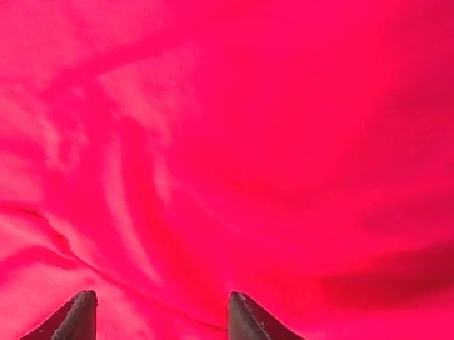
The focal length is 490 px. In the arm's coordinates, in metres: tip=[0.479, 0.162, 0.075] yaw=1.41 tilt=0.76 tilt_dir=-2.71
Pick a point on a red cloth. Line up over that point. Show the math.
Red cloth: pixel (309, 123)
Spot straight below the gripper: (232, 252)
Gap right in the image ≈ 0.029 m
Gap up in the image ≈ 0.052 m
Image right, in the arm's axes = (cos(yaw), sin(yaw)) = (cos(1.41), sin(1.41)) = (0.160, 0.987)
Image up, in the arm's axes = (-sin(yaw), cos(yaw)) = (-0.987, 0.160)
Move = gap right × image right + gap up × image up = 0.029 × (0.160, 0.987) + 0.052 × (-0.987, 0.160) = (-0.047, 0.037) m
Goal = tip + move = (0.479, 0.162) + (-0.047, 0.037) = (0.432, 0.199) m
Length of the move = √((-0.047)² + 0.037²) = 0.060 m
Already lined up (within 0.02 m)? 0.060 ≥ 0.02, so no
